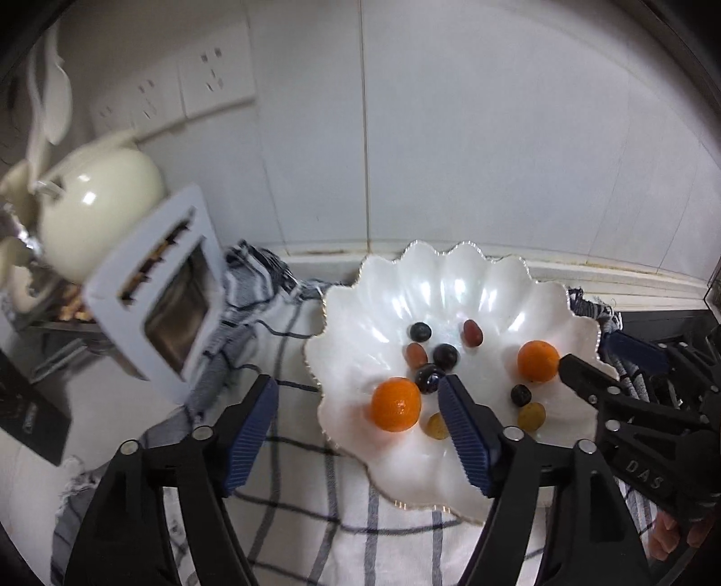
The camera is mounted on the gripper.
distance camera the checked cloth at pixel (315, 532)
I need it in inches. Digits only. 6.6
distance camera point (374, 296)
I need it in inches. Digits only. 10.7
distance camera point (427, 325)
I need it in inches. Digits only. 11.4
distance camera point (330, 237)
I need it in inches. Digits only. 12.1
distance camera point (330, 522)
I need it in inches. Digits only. 6.9
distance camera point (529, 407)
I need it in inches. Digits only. 8.7
